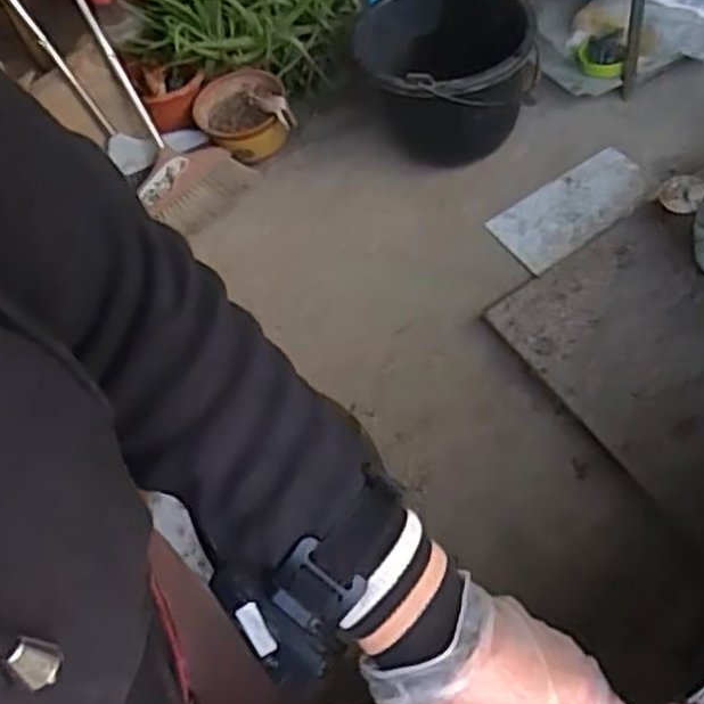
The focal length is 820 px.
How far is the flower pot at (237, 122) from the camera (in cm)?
166.4
